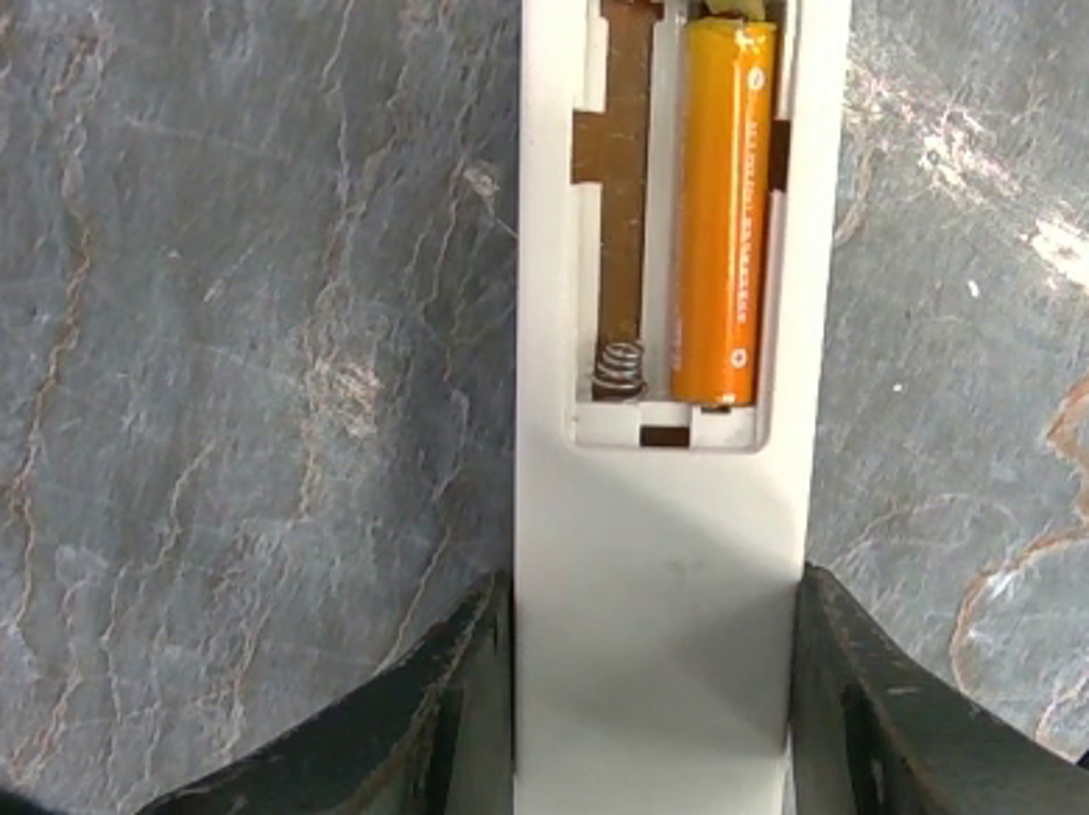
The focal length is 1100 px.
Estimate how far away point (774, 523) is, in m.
0.130
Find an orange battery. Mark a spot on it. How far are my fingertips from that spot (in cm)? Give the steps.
Where the fingertips would meet: at (655, 604), depth ≈ 14.9 cm
Orange battery: at (727, 121), depth ≈ 11.6 cm
Ahead = object depth − fingertip depth = 11.6 − 14.9 = -3.3 cm
Right of the fingertips ≈ 0.8 cm
Down from the fingertips ≈ -5.6 cm
Distance = √(ahead² + right² + down²) = √((-3.3)² + 0.8² + (-5.6)²) = 6.5 cm
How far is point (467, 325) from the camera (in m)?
0.142
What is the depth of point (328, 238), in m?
0.137
